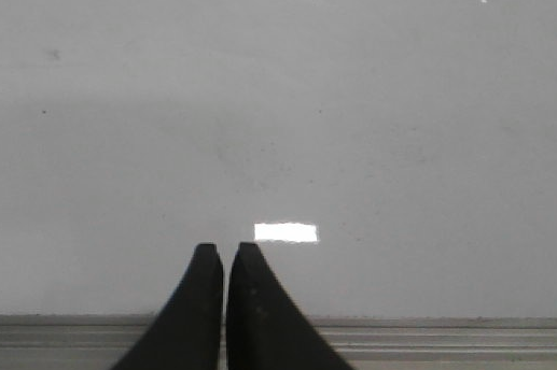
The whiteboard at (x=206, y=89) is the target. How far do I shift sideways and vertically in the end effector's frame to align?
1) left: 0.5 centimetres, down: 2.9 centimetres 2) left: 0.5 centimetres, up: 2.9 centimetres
2)
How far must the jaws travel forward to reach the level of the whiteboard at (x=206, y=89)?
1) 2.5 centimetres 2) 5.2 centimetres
2)
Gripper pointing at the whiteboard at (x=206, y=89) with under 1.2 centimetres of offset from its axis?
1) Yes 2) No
2)
